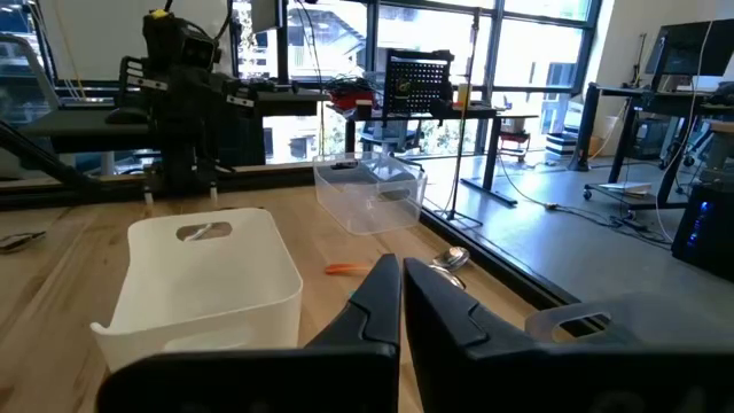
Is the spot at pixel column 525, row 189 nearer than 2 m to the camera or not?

No.

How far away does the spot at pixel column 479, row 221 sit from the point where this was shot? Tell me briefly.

2.88 m or so.

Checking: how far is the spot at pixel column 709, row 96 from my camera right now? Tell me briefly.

Somewhere near 2.72 m.

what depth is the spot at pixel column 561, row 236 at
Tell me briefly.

About 2.67 m from the camera.

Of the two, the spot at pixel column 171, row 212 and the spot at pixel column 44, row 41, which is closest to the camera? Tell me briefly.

The spot at pixel column 171, row 212, it seems.

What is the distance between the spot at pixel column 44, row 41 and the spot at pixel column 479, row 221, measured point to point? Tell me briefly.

Approximately 3.48 m.

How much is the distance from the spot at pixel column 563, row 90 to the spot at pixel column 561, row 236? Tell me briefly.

Close to 3.04 m.

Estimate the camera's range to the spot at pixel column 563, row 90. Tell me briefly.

Roughly 4.87 m from the viewpoint.

